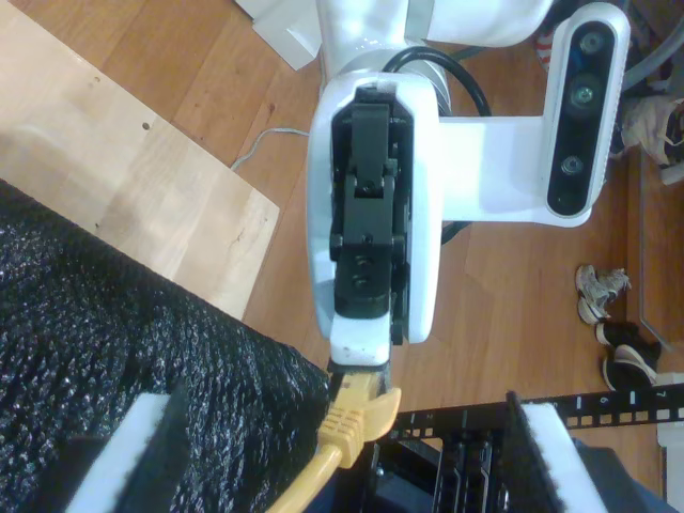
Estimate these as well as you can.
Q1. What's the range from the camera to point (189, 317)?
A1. 21.5 in or so.

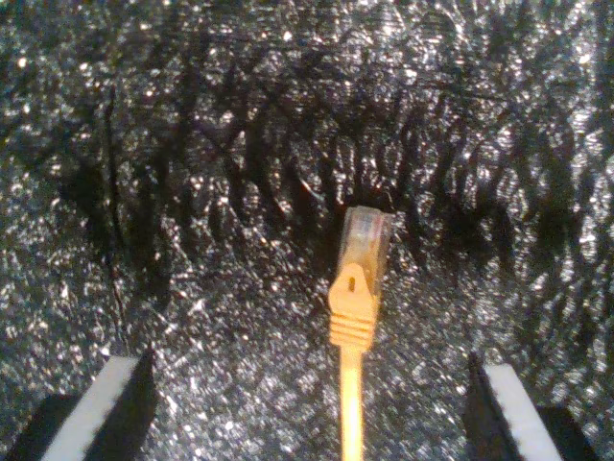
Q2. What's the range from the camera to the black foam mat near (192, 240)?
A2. 6.1 in or so.

